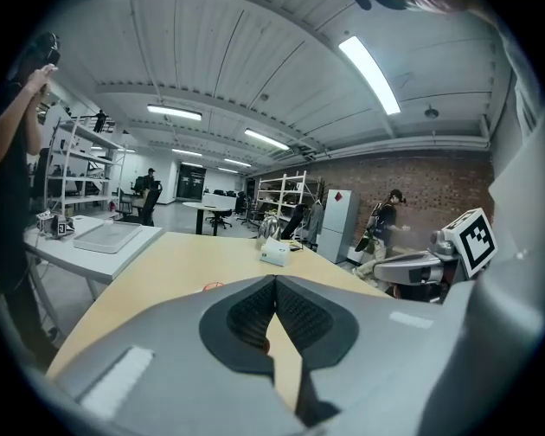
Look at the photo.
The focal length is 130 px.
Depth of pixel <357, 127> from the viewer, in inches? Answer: roughly 80.4in
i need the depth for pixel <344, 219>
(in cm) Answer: roughly 230.6cm
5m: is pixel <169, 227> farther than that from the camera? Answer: no
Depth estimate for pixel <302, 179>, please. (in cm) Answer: roughly 354.9cm
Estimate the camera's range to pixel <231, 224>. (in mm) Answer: roughly 4165mm
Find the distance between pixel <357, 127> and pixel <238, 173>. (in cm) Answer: roughly 453.6cm
